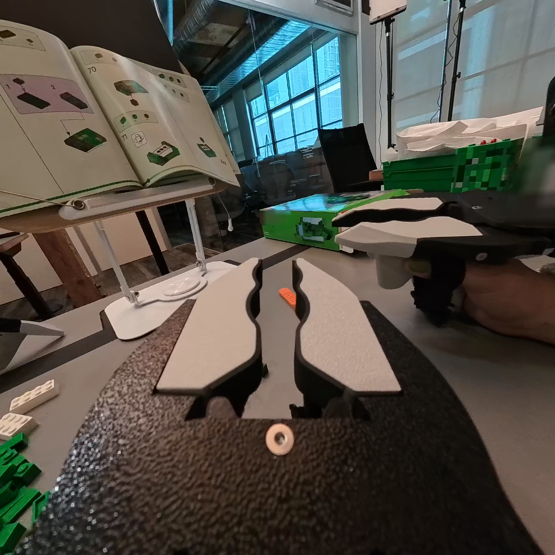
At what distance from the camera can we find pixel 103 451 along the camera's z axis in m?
0.051

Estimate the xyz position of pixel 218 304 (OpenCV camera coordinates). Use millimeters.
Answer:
(-24, 11, 92)

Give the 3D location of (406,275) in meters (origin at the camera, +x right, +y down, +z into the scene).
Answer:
(0.106, -0.002, 0.191)

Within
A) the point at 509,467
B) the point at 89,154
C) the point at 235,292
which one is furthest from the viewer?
the point at 89,154

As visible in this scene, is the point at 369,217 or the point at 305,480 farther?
the point at 369,217

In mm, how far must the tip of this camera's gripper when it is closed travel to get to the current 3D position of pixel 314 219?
349

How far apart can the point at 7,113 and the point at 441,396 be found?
0.399 m

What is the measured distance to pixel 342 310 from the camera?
3.54 inches

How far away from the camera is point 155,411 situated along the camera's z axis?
5.8cm

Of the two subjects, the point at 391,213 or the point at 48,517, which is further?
the point at 391,213

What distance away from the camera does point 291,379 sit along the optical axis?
20.0cm

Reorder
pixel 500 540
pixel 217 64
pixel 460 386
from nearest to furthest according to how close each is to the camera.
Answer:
pixel 500 540 < pixel 460 386 < pixel 217 64

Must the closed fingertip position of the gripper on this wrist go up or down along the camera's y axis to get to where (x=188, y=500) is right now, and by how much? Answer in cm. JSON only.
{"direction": "down", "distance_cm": 4.9}

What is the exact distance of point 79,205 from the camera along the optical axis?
0.852ft

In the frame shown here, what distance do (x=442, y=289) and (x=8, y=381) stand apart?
46.0 cm

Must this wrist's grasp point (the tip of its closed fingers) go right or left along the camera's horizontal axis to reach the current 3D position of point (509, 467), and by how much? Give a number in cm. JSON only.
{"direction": "right", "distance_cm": 12.4}

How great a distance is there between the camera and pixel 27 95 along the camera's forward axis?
23.7 centimetres

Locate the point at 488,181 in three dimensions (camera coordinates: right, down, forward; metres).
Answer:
(0.299, -0.136, 0.330)

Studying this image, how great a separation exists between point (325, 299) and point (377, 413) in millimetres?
46

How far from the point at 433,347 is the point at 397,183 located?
576mm

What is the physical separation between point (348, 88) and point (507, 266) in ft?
15.901

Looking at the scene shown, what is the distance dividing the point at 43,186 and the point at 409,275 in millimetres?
366

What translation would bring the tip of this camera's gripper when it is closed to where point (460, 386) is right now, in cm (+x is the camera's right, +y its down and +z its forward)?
(13.2, 8.8, 2.5)

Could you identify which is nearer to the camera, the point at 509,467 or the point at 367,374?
the point at 367,374

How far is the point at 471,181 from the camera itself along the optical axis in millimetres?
346

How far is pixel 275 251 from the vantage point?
52.7 cm

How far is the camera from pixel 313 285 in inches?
4.08
